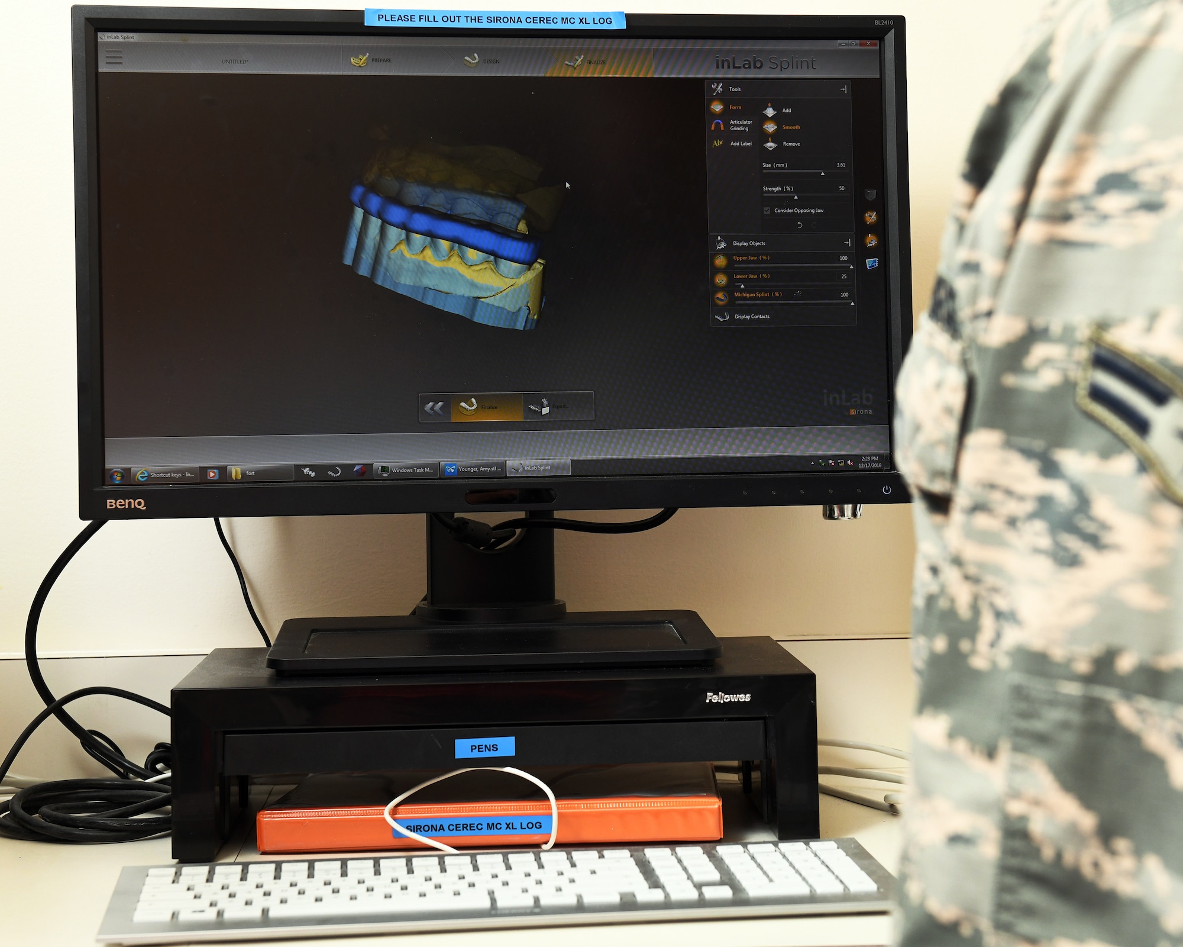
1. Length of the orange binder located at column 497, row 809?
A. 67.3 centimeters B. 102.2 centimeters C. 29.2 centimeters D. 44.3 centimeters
C.
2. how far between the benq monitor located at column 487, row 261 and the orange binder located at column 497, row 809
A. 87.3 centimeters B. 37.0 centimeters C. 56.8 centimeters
B.
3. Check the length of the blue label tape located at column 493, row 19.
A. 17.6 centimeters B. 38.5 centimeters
A.
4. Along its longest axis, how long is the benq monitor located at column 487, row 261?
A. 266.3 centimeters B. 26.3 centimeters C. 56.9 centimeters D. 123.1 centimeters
C.
